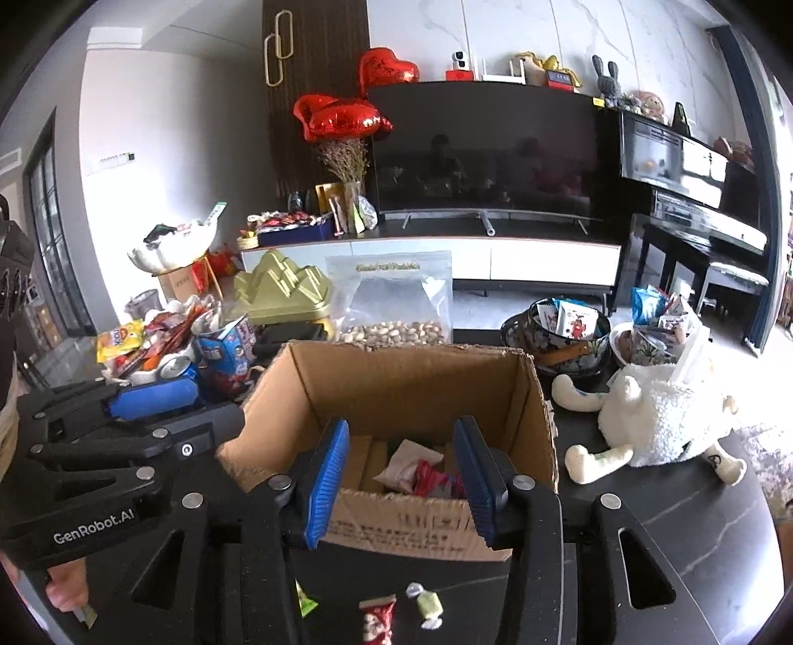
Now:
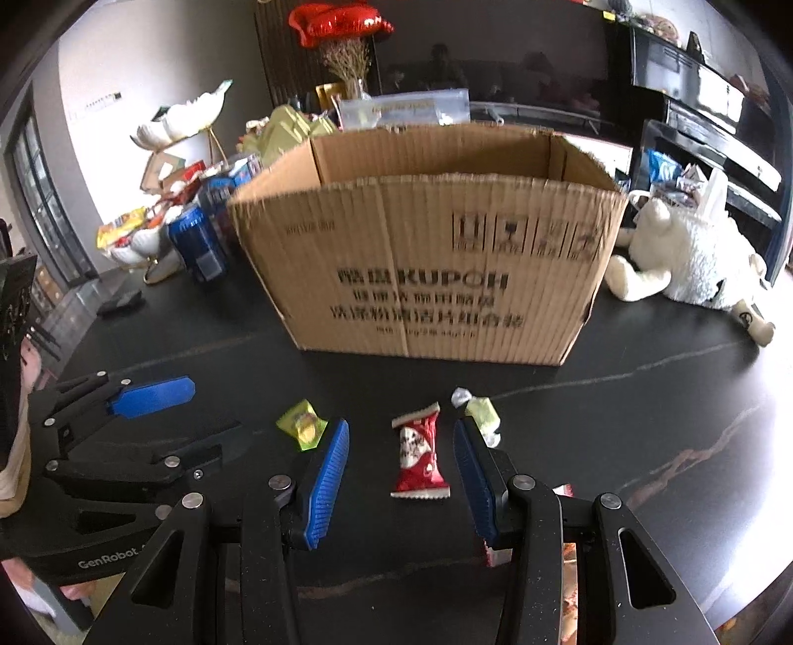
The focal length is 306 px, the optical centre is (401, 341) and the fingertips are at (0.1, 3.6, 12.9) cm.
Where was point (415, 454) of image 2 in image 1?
[374, 632]
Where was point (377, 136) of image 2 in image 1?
[351, 352]
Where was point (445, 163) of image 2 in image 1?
[413, 378]
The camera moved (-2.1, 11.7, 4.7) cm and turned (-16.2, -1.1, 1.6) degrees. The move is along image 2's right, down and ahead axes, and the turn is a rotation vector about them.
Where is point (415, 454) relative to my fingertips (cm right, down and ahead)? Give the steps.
Same point in image 1: (374, 632)
Lens distortion: too large to triangulate
Depth by eye ≈ 17.8 cm
Right of the camera ≈ 0.9 cm
Down from the camera ≈ 6.9 cm
Offset = (right, down, depth) − fingertips = (0.9, 6.9, 17.8) − (0.1, 3.6, 12.9) = (0.8, 3.3, 4.9) cm
Between the fingers? no
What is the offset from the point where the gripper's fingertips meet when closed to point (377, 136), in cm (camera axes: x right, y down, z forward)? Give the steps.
Same point in image 1: (351, 352)
Lens distortion: too large to triangulate
Depth by eye ≈ 23.2 cm
Right of the camera ≈ -2.2 cm
Down from the camera ≈ -18.6 cm
Offset = (right, down, depth) − fingertips = (-2.2, -18.6, 23.2) − (0.1, 3.6, 12.9) = (-2.3, -22.2, 10.3) cm
Between the fingers? no
